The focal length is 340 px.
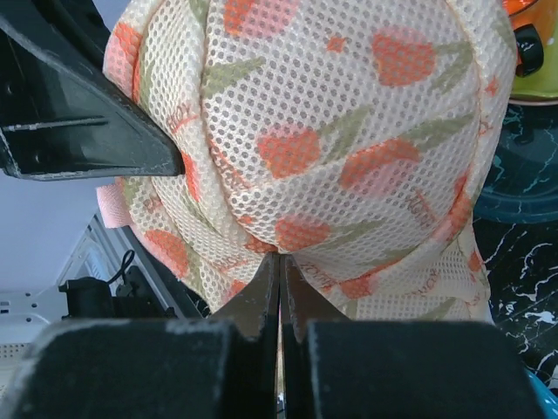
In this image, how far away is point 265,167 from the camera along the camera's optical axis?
11.9 cm

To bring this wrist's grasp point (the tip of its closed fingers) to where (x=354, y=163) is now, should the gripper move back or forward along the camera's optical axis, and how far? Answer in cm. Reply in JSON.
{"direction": "back", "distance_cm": 2.9}

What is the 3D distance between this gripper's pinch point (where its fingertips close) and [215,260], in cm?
2.8

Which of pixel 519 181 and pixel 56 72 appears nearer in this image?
pixel 56 72

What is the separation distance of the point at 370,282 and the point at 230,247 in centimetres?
6.8

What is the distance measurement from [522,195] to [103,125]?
0.356 m

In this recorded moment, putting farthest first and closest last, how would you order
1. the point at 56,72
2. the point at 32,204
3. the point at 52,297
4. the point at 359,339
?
the point at 32,204, the point at 52,297, the point at 56,72, the point at 359,339

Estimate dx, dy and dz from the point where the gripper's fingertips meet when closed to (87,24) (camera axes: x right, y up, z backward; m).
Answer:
(-0.084, 0.103, 0.000)

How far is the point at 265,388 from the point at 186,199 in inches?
3.63

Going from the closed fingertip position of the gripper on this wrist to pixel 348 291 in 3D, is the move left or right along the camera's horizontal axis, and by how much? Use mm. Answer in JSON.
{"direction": "right", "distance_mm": 33}

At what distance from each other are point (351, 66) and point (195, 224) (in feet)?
0.278

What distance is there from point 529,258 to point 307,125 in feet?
0.989

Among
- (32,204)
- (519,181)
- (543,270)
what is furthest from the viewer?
(32,204)

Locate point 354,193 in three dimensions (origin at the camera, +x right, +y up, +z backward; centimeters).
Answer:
(2.7, 0.7, -12.6)

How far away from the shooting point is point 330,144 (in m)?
0.117

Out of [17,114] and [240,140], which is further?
[17,114]

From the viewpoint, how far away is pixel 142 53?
0.123 m

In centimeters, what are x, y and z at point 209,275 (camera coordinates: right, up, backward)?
(-3.3, -2.8, -15.5)

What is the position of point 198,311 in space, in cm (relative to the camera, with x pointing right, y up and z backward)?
(-12.9, -15.1, -52.5)

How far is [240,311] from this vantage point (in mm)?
82

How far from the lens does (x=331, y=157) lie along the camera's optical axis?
0.388ft

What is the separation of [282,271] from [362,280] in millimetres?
57

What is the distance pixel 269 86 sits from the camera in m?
0.111

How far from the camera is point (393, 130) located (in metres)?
0.118

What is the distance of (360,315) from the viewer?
163 mm

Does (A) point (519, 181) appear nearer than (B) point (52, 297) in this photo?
Yes

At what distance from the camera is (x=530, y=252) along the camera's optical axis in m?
0.310
